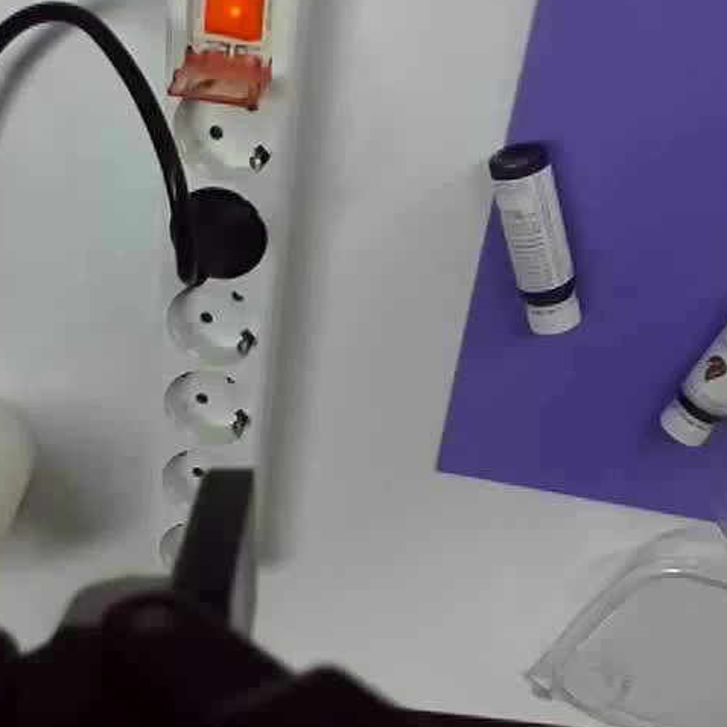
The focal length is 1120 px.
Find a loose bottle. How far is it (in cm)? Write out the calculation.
Position in the image: (536, 238)
Endpoints: (513, 145), (554, 336)
Span in the image = √((554 − 513)² + (336 − 145)²) = 195 px
Real span ≈ 8.3 cm
Depth = focal length × real span ÷ span in the image = 1120 × 8.3 ÷ 195 = 47.7 cm
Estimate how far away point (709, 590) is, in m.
0.556
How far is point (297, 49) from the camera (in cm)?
42.0
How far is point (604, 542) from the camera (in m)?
0.553
